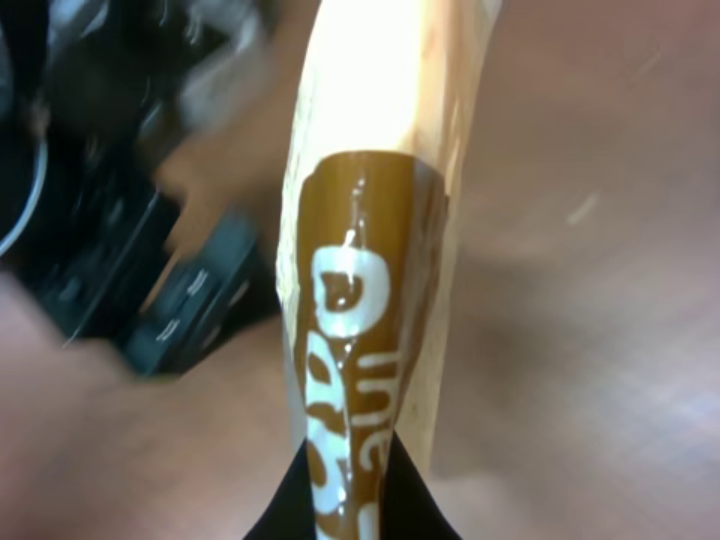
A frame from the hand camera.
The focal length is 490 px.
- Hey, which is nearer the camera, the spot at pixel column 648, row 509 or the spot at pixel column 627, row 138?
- the spot at pixel column 648, row 509
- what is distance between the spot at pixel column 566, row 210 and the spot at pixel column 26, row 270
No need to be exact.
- 11 inches
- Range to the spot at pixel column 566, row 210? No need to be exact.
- 12 inches
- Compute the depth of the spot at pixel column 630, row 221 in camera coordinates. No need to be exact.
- 11 inches
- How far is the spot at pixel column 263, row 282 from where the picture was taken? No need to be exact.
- 8 inches
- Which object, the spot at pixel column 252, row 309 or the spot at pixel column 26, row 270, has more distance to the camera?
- the spot at pixel column 252, row 309
